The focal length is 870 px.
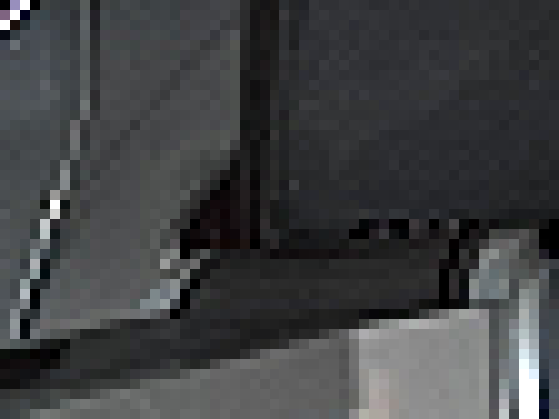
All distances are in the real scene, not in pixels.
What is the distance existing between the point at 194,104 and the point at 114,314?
12.3 centimetres

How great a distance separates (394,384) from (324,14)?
30.2 centimetres

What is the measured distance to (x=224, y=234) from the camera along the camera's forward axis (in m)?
0.486

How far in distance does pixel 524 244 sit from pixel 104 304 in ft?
0.871

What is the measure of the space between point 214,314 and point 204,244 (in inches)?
3.68

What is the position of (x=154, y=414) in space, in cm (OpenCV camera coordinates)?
(-2.3, 4.0, 18.7)

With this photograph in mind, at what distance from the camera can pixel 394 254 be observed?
360 millimetres

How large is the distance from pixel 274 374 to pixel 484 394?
11.1 cm

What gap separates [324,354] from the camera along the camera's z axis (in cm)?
24.3

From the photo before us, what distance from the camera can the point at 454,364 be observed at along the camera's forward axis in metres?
0.291

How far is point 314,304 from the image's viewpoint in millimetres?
359

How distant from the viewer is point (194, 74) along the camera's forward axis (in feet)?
1.691

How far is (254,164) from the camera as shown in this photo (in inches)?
19.65

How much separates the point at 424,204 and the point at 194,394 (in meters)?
0.277

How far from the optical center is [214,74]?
1.669 feet

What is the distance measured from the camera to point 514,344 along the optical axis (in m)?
0.315

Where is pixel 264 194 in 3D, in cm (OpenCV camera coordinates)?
(-0.6, -0.9, 49.9)

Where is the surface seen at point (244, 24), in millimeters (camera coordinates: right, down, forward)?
(-19, -106, 507)
